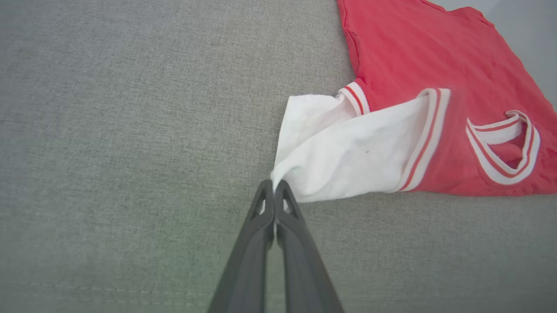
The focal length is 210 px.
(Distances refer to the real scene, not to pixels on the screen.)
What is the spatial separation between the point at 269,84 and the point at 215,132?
5.8 centimetres

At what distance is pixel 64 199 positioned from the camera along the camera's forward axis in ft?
0.39

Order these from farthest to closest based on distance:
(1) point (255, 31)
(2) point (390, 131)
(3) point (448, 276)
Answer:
(1) point (255, 31) > (3) point (448, 276) > (2) point (390, 131)

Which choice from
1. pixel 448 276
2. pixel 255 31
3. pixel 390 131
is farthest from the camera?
pixel 255 31

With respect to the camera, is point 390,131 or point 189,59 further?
point 189,59

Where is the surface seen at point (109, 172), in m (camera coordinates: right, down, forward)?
(-0.105, 0.014, 0.130)

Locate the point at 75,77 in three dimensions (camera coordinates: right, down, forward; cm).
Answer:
(-14.2, -5.1, 14.3)

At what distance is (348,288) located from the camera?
5.19 inches

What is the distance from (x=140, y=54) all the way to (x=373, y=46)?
0.20 m

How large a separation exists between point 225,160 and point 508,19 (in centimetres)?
54.3

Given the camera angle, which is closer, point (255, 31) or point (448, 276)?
point (448, 276)

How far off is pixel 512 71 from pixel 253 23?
29.1cm

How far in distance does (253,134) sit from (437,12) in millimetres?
303

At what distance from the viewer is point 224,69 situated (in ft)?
0.54

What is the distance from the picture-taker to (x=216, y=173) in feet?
0.46

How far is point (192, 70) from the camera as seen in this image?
0.527 feet

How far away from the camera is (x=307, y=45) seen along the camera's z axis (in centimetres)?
19.5

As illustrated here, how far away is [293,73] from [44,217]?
7.41 inches

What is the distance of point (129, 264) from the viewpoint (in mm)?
117

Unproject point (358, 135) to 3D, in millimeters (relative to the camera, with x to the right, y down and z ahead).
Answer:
(42, -8, 113)

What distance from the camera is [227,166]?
5.62 inches

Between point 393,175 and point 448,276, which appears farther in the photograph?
point 448,276

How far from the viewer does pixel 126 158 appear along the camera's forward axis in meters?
0.13
